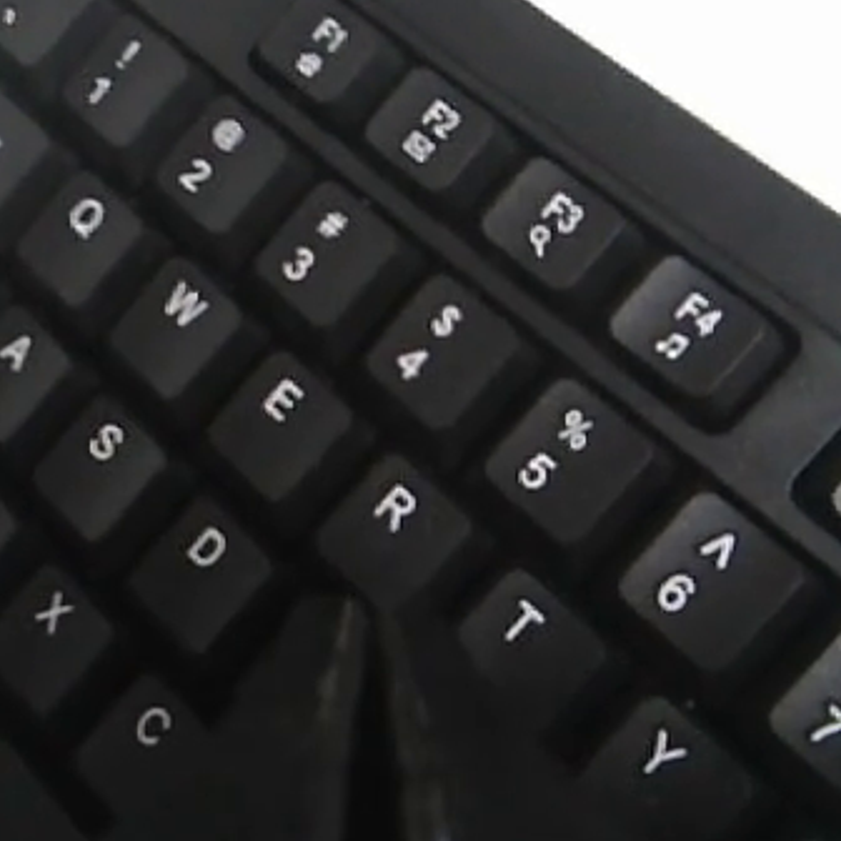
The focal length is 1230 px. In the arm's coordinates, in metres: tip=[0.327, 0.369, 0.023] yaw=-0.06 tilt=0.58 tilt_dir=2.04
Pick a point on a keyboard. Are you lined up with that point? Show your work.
Keyboard: pixel (251, 271)
Where the gripper would land: (410, 730)
Gap right in the picture ≈ -0.021 m
Gap up in the picture ≈ 0.054 m
Picture right, in the arm's axes = (cos(yaw), sin(yaw)) = (cos(-0.06), sin(-0.06)) = (0.998, -0.060)
Picture up, in the arm's axes = (-sin(yaw), cos(yaw)) = (0.060, 0.998)
Move = gap right · picture right + gap up · picture up = -0.021 · (0.998, -0.060) + 0.054 · (0.060, 0.998) = (-0.018, 0.055) m
New position = tip + move = (0.327, 0.369) + (-0.018, 0.055) = (0.309, 0.424) m
Length of the move = √((-0.018)² + 0.055²) = 0.058 m
Lined up (within 0.02 m)? 0.058 ≥ 0.02, so no
